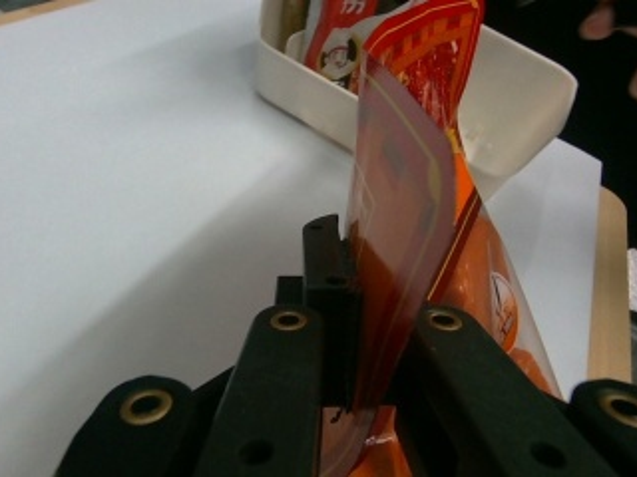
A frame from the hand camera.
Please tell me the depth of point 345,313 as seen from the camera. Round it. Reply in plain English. Close to 8 centimeters.
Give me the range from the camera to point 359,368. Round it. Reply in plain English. Maybe 8 centimeters.
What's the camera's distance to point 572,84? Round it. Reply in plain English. 35 centimeters.
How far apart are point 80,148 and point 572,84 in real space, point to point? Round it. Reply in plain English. Estimated: 37 centimeters.
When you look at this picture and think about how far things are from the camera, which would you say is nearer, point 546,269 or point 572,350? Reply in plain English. That's point 572,350.
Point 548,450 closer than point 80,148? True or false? true
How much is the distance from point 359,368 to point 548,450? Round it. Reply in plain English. Straight line: 4 centimeters.
